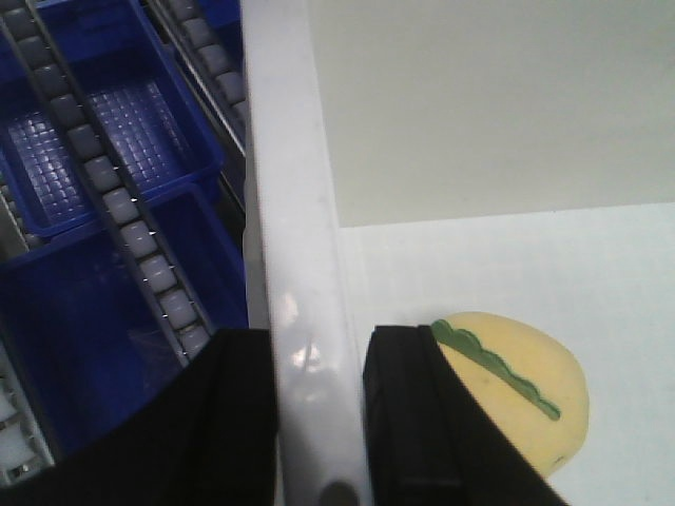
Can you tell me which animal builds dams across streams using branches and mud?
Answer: Beavers build dams across streams using branches and mud.
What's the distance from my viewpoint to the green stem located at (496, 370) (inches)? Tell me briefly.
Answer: Estimated at 10.4 inches.
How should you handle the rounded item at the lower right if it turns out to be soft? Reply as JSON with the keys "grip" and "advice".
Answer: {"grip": "gentle", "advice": "Close the fingers slowly around its sides and stop at light contact so it isn't squashed."}
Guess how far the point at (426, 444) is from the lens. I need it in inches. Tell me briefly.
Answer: The camera is 2.9 inches from the point at (426, 444).
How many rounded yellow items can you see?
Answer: Just one.
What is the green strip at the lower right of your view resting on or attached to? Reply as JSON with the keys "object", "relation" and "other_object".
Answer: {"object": "green strip", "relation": "on", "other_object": "rounded yellow item"}
